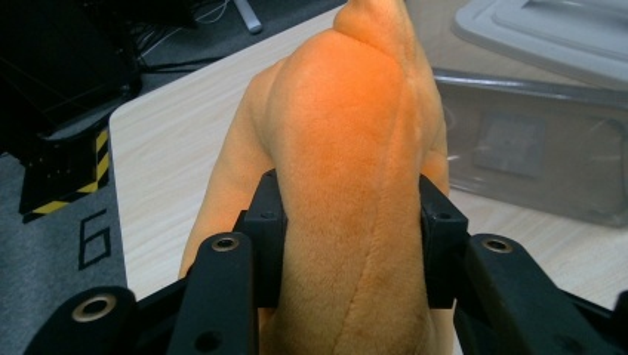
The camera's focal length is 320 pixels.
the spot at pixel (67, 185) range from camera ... 1.25 meters
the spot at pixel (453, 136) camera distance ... 0.30 meters
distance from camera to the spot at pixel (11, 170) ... 1.40 meters
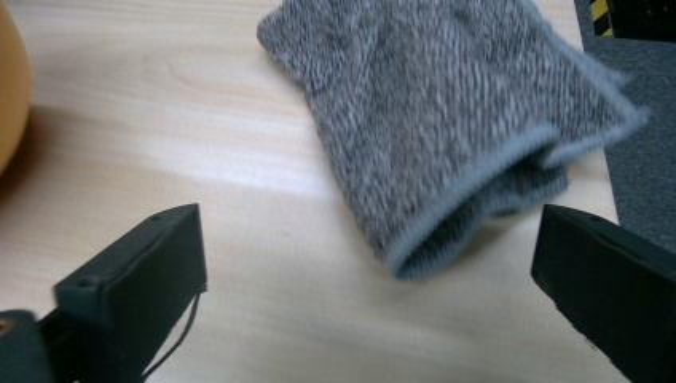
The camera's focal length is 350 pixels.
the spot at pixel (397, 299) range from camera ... 0.12 meters
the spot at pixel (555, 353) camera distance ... 0.11 meters
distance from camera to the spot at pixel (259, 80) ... 0.18 meters
